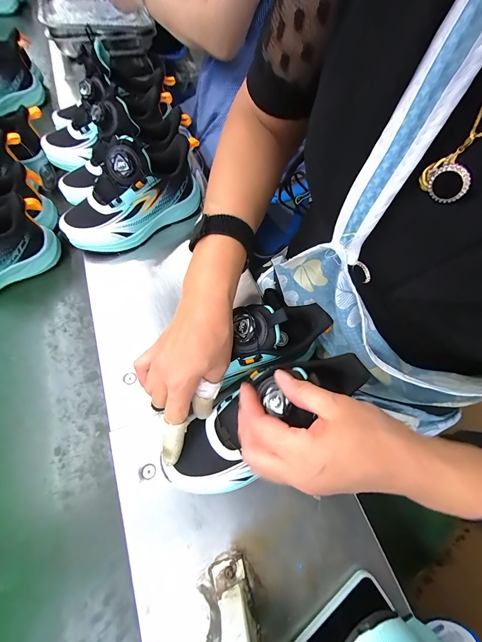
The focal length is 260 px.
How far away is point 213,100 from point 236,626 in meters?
0.87

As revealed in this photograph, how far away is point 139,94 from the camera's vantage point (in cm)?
45.4

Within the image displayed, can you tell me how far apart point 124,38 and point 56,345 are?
0.73m

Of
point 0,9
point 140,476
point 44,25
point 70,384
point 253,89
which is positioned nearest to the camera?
point 253,89

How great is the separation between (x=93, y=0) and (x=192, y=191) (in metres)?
0.69

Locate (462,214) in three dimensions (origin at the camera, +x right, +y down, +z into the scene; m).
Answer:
(0.106, -0.051, 0.124)

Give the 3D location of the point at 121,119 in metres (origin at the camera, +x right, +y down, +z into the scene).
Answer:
(-0.164, -0.277, 0.359)

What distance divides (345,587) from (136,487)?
227mm

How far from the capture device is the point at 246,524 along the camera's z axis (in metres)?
0.27

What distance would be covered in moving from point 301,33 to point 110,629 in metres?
0.51

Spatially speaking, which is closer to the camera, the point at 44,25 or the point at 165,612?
the point at 165,612

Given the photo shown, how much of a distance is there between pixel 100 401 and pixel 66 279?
0.21 meters

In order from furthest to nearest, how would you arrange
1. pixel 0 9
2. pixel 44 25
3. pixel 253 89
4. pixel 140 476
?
pixel 0 9 > pixel 44 25 > pixel 140 476 > pixel 253 89

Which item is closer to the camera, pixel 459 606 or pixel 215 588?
pixel 215 588

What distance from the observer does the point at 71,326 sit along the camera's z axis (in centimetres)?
37.0

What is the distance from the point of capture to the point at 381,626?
15.8 cm

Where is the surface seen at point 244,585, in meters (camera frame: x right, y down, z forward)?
(0.003, 0.250, 0.245)

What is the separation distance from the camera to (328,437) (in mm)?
169

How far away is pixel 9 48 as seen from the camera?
0.52 meters

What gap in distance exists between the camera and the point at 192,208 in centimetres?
44.1

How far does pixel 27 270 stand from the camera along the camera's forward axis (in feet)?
1.26

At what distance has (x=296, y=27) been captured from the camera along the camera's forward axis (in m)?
0.17

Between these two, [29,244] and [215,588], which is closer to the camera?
[215,588]
